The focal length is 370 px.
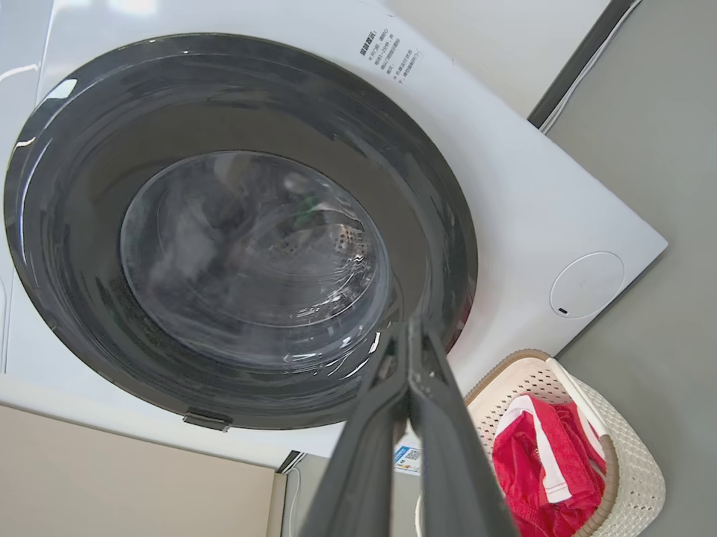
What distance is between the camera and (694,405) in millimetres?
370

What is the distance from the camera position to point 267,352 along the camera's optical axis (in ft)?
1.75

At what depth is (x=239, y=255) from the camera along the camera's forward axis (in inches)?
18.83

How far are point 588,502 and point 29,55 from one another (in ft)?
2.19

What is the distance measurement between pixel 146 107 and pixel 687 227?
63.4 cm

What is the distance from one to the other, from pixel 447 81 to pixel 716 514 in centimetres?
50.3

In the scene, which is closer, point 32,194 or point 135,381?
point 32,194

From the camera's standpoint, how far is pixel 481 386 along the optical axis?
50.6 centimetres

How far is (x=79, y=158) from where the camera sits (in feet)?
1.08

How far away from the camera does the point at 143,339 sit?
0.48 meters

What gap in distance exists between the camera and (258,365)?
53.3cm

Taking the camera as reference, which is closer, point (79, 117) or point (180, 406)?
point (79, 117)

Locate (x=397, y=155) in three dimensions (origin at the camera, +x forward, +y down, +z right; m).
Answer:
(0.328, -0.101, 0.036)

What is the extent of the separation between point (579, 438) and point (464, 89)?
40.8 cm

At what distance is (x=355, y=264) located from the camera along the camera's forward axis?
46.7cm

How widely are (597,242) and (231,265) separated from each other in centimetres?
45.4

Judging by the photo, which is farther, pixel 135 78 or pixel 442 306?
pixel 442 306

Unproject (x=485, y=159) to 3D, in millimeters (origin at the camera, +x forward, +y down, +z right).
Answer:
(357, -109, 128)

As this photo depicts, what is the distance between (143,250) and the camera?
433 mm

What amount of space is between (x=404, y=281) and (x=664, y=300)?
358mm

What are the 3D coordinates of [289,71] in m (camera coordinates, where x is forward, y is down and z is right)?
(0.288, -0.151, -0.052)
